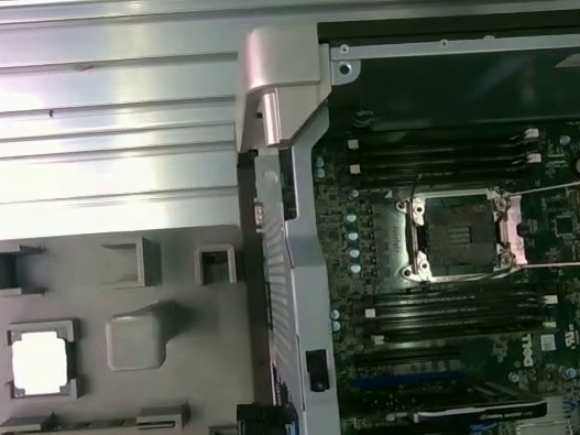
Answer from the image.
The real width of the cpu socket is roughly 9.1 cm.
